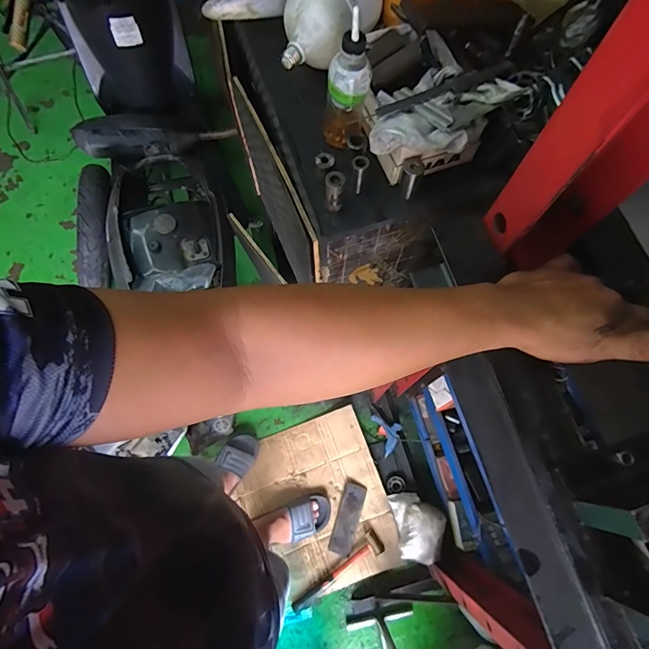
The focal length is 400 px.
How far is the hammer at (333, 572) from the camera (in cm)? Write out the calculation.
Opposite edges: (295, 613), (376, 533)
True size across the view: about 34.7 cm
Size in the image = sqrt((376 - 295)^2 + (613 - 533)^2) = 114 px
Distance = focal length * true size / size in the image = 400 * 34.7 / 114 = 121.8 cm
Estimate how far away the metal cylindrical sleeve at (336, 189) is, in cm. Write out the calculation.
Opposite edges: (335, 170), (335, 212)
True size across the view: about 5.9 cm
Size in the image = 212 - 170 = 42 px
Distance = focal length * true size / size in the image = 400 * 5.9 / 42 = 56.2 cm
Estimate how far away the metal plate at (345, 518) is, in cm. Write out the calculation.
Opposite edges: (357, 482), (338, 555)
True size across the view: about 24.1 cm
Size in the image = sqrt((357 - 338)^2 + (555 - 482)^2) = 75 px
Distance = focal length * true size / size in the image = 400 * 24.1 / 75 = 128.5 cm
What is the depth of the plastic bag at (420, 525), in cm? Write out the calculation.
Opposite edges: (416, 493), (416, 563)
True size across the view: about 21.0 cm
Size in the image = 563 - 493 = 70 px
Distance = focal length * true size / size in the image = 400 * 21.0 / 70 = 120.0 cm
